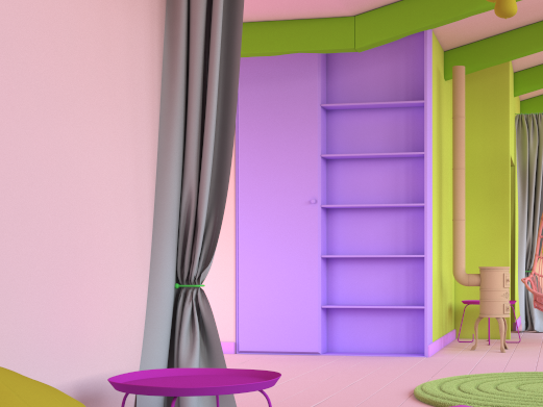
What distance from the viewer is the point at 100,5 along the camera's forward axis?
3.65 meters

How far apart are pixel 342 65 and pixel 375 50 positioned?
0.35 m

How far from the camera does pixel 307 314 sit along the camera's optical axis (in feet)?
28.2

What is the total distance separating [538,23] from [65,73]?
701 centimetres

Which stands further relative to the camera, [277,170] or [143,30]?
[277,170]

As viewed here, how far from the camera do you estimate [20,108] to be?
311cm

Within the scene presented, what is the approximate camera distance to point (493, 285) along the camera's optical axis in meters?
8.75

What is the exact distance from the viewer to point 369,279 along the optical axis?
28.5 ft

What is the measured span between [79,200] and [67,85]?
41 centimetres

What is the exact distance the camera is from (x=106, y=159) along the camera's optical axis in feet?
12.0

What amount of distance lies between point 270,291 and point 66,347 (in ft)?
17.9

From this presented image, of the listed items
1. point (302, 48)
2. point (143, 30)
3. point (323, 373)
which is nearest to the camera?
point (143, 30)

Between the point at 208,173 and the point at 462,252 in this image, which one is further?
the point at 462,252

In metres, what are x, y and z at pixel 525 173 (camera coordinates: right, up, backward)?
(3.21, 0.39, -11.50)

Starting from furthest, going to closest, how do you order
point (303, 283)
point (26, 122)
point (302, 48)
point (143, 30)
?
point (303, 283), point (302, 48), point (143, 30), point (26, 122)

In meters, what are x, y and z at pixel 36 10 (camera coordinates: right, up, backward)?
(-0.77, 0.63, -3.22)

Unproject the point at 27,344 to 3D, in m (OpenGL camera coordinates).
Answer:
(-0.79, -0.46, -3.09)

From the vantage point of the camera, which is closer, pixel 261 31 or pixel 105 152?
pixel 105 152

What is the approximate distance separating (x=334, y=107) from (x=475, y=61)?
1.78 metres

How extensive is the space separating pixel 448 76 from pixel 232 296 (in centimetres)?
321

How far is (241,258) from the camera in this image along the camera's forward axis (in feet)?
28.9

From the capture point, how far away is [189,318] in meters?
4.03

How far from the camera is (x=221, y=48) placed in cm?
423
